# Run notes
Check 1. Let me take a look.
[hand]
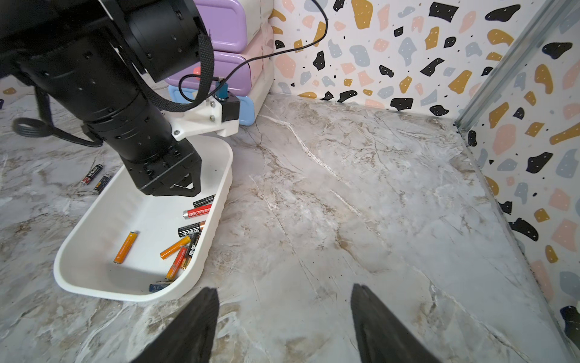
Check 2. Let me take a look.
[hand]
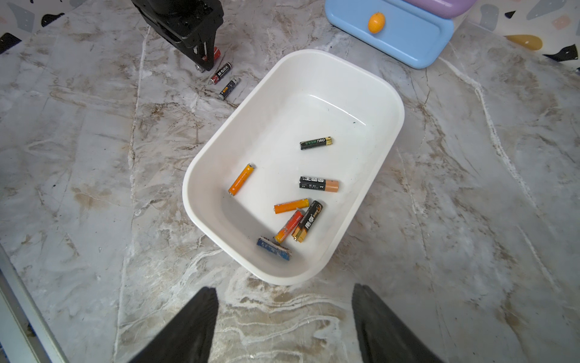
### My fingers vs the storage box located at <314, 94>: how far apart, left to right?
right: 4 cm

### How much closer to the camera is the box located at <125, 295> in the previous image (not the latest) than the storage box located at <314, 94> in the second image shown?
10 cm

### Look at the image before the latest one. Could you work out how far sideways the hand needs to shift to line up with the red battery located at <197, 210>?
left: 15 cm

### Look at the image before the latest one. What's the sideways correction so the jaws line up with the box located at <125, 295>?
left: 17 cm

